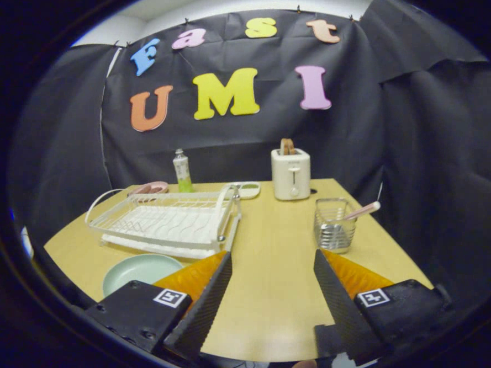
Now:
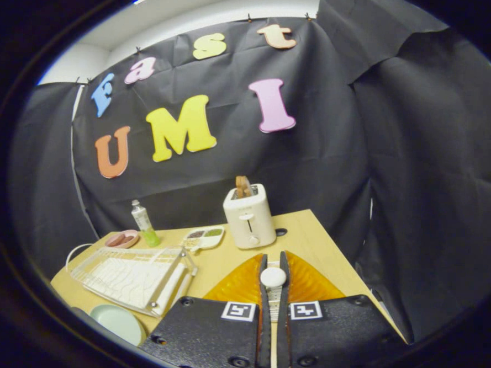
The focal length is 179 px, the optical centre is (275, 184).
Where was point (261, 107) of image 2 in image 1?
[304, 88]
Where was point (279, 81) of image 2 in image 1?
[322, 69]
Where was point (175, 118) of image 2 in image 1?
[223, 83]
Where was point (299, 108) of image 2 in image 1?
[334, 94]
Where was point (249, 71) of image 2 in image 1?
[295, 56]
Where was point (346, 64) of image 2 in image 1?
[381, 66]
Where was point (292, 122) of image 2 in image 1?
[329, 105]
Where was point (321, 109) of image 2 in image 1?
[353, 98]
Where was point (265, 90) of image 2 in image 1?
[309, 74]
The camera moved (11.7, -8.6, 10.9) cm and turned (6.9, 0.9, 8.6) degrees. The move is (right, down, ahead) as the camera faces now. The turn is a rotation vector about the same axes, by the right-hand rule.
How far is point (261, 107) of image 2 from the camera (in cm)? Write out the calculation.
Same point in image 1: (304, 88)
Lens distortion: too large to triangulate
Estimated depth ~ 72.1 cm
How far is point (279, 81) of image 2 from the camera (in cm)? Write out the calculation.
Same point in image 1: (322, 69)
Lens distortion: too large to triangulate
Estimated depth ~ 70.0 cm
